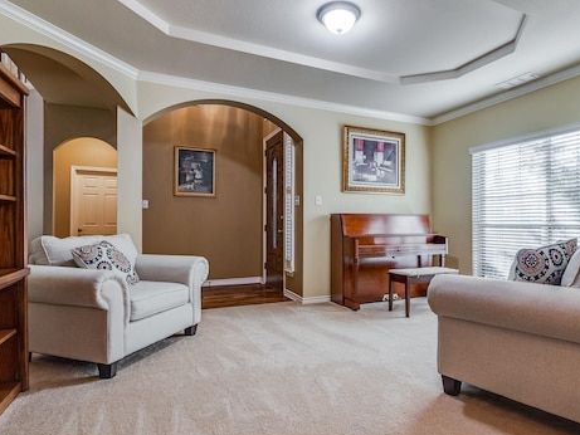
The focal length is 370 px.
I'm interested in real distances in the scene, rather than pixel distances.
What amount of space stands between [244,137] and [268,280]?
7.56 feet

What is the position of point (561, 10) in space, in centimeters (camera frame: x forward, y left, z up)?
(237, -182, 138)

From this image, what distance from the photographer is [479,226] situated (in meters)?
4.25

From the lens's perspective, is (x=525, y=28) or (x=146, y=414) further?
(x=525, y=28)

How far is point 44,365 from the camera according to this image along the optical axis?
2.49 m

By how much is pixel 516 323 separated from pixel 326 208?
2.96 m

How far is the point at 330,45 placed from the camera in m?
3.13

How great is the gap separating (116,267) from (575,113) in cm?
415

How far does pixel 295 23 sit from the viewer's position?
2771 mm

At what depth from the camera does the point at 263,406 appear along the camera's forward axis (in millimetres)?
1850

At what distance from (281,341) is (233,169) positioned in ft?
11.7

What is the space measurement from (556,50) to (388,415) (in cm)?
317

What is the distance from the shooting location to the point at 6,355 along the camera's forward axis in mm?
2097

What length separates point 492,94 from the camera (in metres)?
4.02

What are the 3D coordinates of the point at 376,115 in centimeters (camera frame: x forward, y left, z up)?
(469, -113, 131)

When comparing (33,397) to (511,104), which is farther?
(511,104)

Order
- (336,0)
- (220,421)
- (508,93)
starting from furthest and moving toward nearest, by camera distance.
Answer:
(508,93) > (336,0) > (220,421)

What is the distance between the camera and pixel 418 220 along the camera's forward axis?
4580mm

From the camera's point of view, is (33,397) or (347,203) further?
(347,203)

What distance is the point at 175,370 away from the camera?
2348 millimetres

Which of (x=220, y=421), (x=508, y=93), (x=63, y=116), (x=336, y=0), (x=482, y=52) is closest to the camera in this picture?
(x=220, y=421)

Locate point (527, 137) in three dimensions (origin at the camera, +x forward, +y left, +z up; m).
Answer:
(3.67, -2.47, 0.83)

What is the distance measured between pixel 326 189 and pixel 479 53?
2.07 metres
